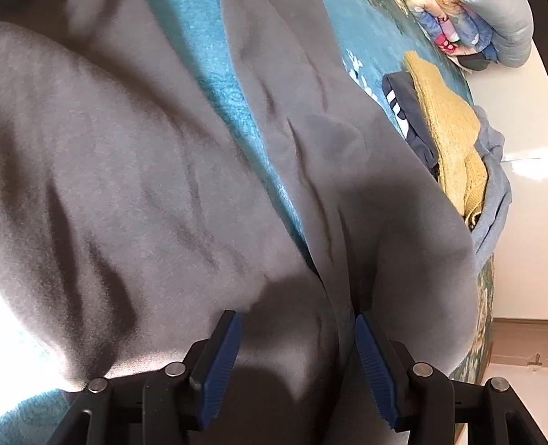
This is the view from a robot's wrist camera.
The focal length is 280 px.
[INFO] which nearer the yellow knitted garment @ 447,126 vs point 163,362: point 163,362
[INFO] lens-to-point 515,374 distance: 1.63 meters
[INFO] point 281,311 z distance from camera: 0.18 meters
